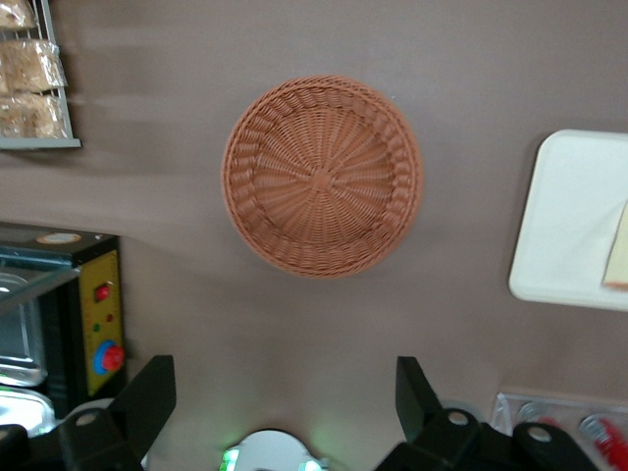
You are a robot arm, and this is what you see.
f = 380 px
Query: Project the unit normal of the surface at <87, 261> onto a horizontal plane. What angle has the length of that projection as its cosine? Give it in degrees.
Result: 2
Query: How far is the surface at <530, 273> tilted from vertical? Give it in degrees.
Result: 89
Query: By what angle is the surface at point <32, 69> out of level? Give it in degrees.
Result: 4
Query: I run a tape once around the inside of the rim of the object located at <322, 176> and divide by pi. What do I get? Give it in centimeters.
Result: 27.3
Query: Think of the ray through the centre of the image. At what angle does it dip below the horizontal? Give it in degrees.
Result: 75
